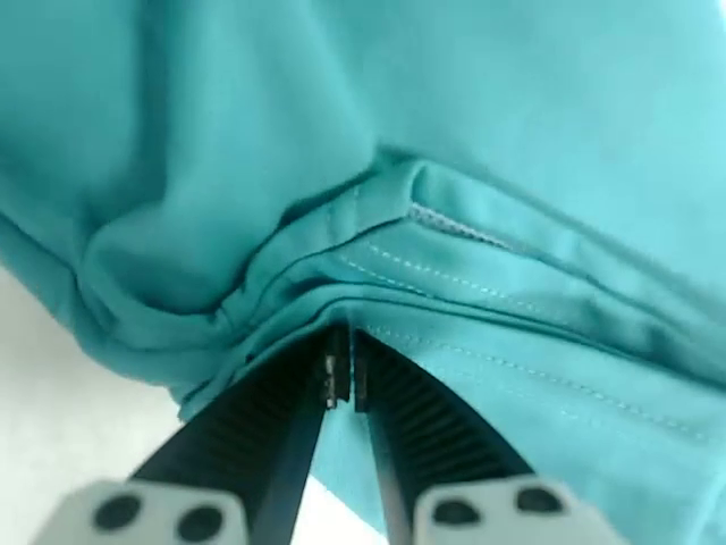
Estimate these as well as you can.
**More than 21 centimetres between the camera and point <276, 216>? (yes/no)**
no

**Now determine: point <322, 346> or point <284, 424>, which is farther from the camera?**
point <322, 346>

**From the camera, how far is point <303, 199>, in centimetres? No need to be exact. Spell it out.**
eleven centimetres

